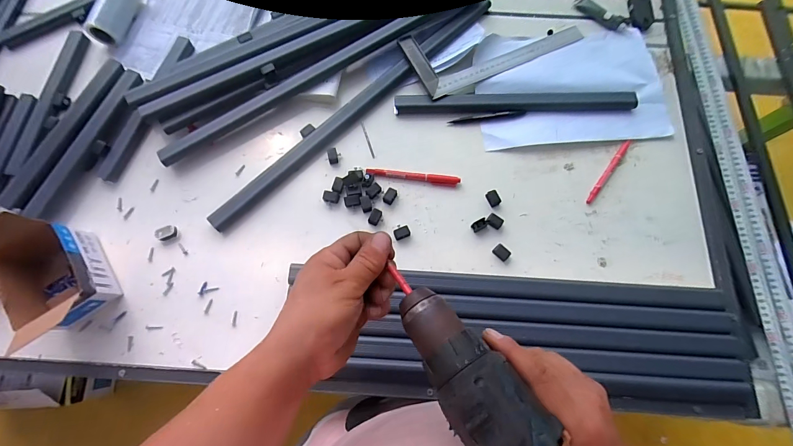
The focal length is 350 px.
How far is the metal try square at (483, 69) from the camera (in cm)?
58.3
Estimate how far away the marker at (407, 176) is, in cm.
52.8
